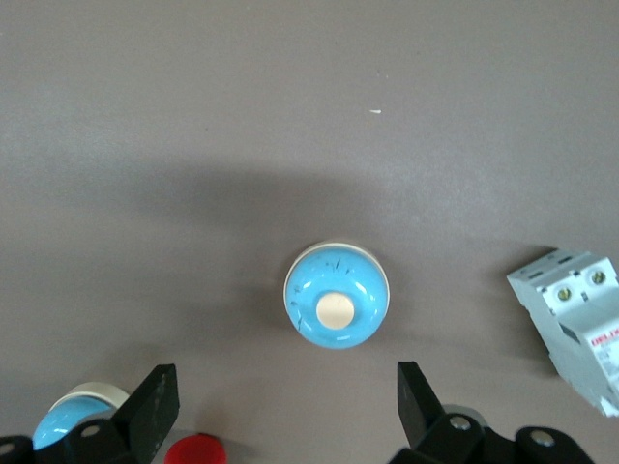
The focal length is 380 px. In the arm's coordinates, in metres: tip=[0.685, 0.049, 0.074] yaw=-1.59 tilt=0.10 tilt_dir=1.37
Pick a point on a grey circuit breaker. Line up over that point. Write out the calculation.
Grey circuit breaker: at (576, 323)
Going straight down, the gripper lands at: (299, 332)
Offset right in the picture ≈ 0.135 m
Offset up in the picture ≈ 0.015 m
Picture right, in the arm's axes = (cos(yaw), sin(yaw)) = (cos(-1.59), sin(-1.59)) = (-0.019, -1.000)
Picture up, in the arm's axes = (-sin(yaw), cos(yaw)) = (1.000, -0.019)
Move = offset right * picture right + offset up * picture up = 0.135 * (-0.019, -1.000) + 0.015 * (1.000, -0.019) = (0.012, -0.135) m
Target = tip + move = (0.685, 0.049) + (0.012, -0.135) = (0.697, -0.086) m
Distance to move = sqrt(0.012^2 + (-0.135)^2) = 0.136 m
Already lined up (within 0.02 m)? 0.136 >= 0.02, so no
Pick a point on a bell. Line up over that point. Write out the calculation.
Bell: at (336, 308)
Going straight down, the gripper lands at: (299, 332)
Offset right in the picture ≈ 0.021 m
Offset up in the picture ≈ 0.017 m
Picture right, in the arm's axes = (cos(yaw), sin(yaw)) = (cos(-1.59), sin(-1.59)) = (-0.019, -1.000)
Picture up, in the arm's axes = (-sin(yaw), cos(yaw)) = (1.000, -0.019)
Move = offset right * picture right + offset up * picture up = 0.021 * (-0.019, -1.000) + 0.017 * (1.000, -0.019) = (0.017, -0.021) m
Target = tip + move = (0.685, 0.049) + (0.017, -0.021) = (0.702, 0.028) m
Distance to move = sqrt(0.017^2 + (-0.021)^2) = 0.027 m
Already lined up (within 0.02 m)? 0.027 >= 0.02, so no
